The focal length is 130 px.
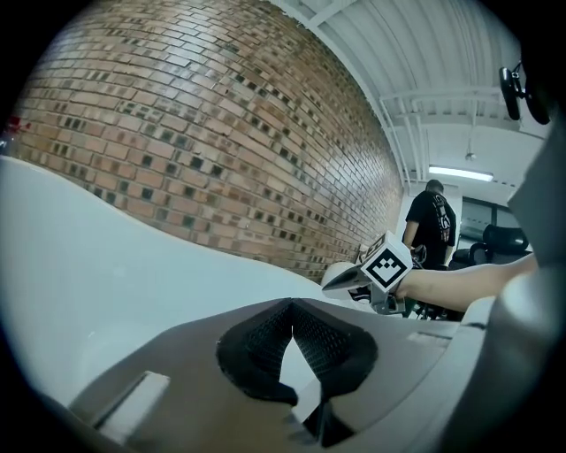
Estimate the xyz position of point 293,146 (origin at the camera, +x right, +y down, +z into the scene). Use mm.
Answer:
(45, -445, 669)

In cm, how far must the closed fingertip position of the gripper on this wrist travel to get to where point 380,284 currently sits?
17.9

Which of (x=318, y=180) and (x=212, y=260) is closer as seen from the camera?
(x=212, y=260)

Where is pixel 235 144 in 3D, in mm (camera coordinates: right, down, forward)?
(-215, -362, 512)

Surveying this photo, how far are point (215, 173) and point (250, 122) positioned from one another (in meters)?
0.29

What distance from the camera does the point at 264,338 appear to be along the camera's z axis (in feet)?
0.22

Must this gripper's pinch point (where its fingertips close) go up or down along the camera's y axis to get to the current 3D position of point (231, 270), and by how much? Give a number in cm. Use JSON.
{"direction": "down", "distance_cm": 14.3}

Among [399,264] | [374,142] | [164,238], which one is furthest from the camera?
[374,142]

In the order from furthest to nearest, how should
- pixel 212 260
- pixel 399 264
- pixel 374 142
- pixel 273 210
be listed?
1. pixel 374 142
2. pixel 273 210
3. pixel 212 260
4. pixel 399 264

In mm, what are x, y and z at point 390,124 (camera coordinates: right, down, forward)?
(1440, -1412, 1270)

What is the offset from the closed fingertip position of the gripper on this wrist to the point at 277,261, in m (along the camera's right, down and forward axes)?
(-0.055, 0.152, 0.681)

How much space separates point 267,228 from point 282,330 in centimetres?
62.6

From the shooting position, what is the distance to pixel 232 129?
48.4 cm

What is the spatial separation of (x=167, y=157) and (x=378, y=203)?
6.820ft

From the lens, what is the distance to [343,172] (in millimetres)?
974

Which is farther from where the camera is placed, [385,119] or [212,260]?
[385,119]

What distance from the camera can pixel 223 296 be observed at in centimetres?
55.5

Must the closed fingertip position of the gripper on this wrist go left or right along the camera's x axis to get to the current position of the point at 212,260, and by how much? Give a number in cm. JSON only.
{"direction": "left", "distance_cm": 31.5}

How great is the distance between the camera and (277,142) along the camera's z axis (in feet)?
2.01

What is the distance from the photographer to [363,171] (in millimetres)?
1166

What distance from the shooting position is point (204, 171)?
1.554 ft

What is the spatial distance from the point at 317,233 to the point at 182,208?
80.9cm

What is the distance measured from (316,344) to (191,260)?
1.859ft

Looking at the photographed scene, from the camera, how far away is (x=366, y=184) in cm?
124.8

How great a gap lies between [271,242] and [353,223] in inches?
35.45

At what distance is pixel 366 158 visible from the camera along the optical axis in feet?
3.80
